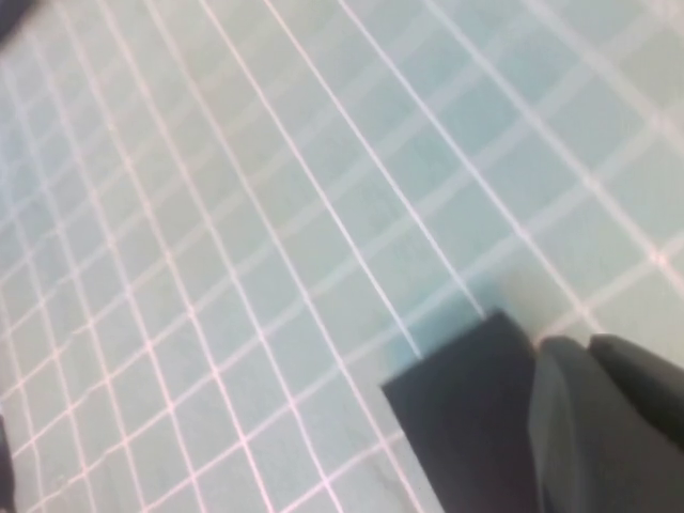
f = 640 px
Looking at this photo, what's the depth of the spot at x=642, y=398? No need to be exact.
About 95 mm.

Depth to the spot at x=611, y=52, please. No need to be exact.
About 344 mm.

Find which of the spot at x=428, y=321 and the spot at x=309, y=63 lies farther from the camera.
The spot at x=309, y=63.

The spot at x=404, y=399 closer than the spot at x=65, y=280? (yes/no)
Yes.

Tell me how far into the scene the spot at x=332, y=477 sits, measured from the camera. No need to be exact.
About 352 mm.

